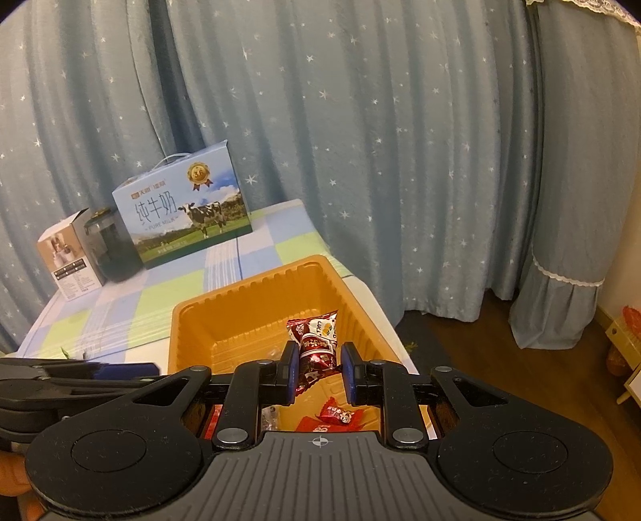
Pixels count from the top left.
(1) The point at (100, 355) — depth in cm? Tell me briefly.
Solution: Roughly 40.7 centimetres.
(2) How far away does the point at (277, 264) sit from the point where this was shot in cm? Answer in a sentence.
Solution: The point at (277, 264) sits about 52.5 centimetres away.
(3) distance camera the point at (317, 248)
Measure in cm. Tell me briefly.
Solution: 54.2 centimetres from the camera.
